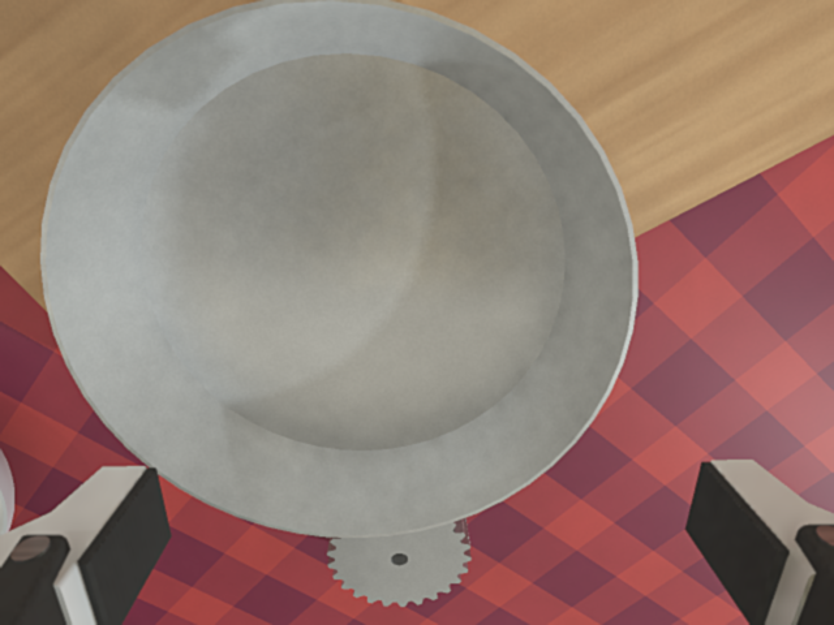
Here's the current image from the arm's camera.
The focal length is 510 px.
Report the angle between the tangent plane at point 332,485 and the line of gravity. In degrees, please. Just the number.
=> 17
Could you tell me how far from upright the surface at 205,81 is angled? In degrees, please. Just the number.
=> 21
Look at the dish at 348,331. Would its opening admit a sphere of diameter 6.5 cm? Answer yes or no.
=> yes
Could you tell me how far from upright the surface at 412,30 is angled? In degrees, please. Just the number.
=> 14
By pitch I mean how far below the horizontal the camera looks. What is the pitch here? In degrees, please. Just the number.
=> 65
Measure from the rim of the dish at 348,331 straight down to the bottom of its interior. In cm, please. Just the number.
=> 3.0
